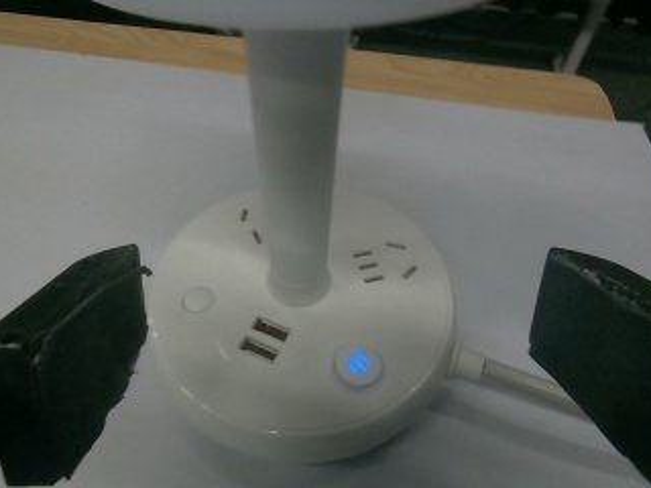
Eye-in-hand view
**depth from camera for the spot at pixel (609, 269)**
82 millimeters from the camera.

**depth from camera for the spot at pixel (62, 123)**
279 millimeters from the camera.

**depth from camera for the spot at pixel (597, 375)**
80 millimeters from the camera.

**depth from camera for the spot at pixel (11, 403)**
57 millimeters from the camera.

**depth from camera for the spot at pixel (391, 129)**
283 millimeters from the camera.

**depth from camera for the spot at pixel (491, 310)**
199 millimeters from the camera.

